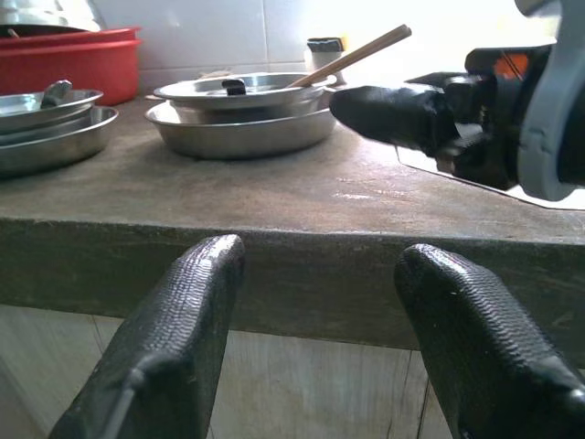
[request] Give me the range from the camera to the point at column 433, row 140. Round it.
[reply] around 16 centimetres
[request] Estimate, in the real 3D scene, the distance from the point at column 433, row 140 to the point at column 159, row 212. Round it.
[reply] around 16 centimetres
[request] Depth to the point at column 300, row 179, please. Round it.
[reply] around 26 centimetres
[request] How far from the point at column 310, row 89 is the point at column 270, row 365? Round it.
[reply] around 21 centimetres
